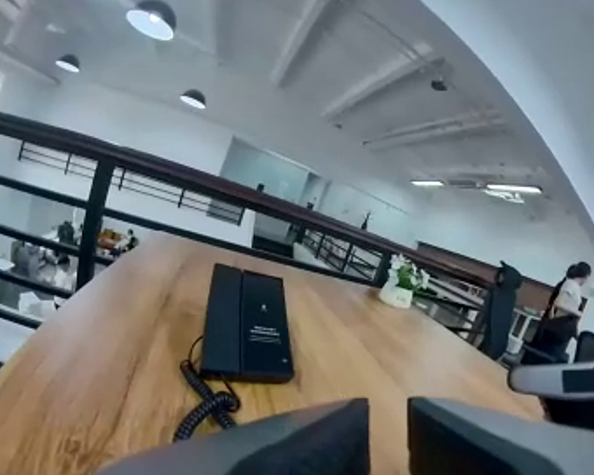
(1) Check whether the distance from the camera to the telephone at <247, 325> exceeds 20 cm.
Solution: Yes
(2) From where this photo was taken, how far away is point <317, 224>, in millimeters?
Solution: 1167
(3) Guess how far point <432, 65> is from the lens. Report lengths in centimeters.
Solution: 277.3
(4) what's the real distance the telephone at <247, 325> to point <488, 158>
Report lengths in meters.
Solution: 5.251
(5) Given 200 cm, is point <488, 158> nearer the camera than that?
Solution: No
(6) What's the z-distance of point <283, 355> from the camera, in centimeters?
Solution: 35.7
